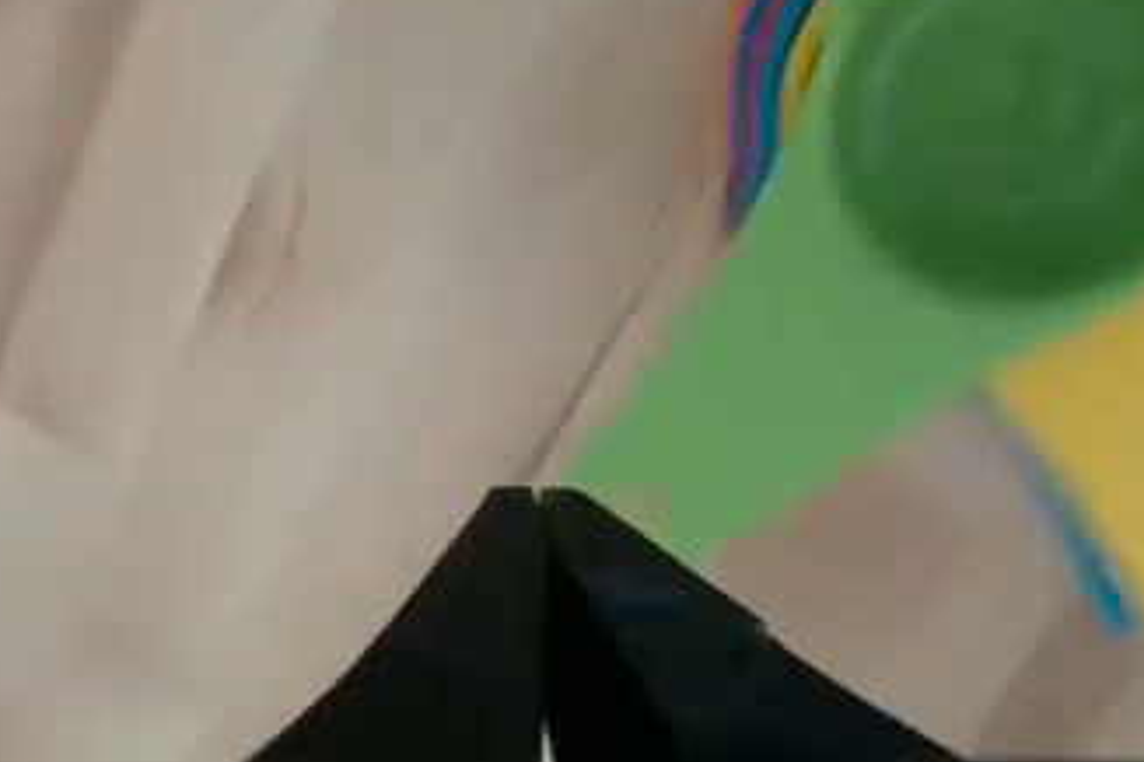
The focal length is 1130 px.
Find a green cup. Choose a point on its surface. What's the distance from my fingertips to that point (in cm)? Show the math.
Where the fingertips would meet: at (544, 531), depth ≈ 10.9 cm
Green cup: at (1026, 148), depth ≈ 16.8 cm
Forward = object depth − fingertip depth = 16.8 − 10.9 = 5.9 cm
Right of the fingertips ≈ 7.8 cm
Down from the fingertips ≈ -4.7 cm
Total distance = √(forward² + right² + down²) = √(5.9² + 7.8² + (-4.7)²) = 10.9 cm
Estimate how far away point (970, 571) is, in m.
0.25
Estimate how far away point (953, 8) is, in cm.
16.2
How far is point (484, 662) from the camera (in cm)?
6.9
